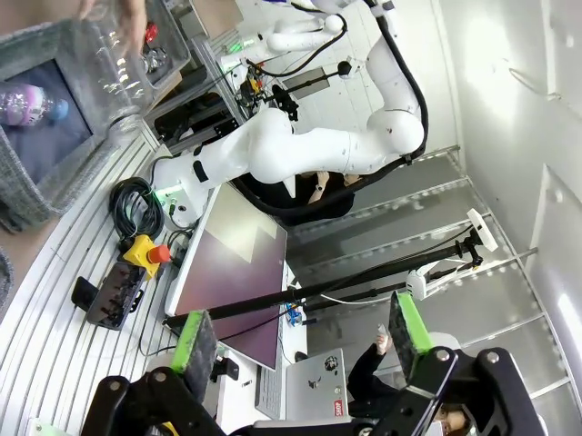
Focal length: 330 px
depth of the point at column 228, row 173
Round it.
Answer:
0.82 meters.
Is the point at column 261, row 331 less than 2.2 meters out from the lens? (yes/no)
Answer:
Yes.
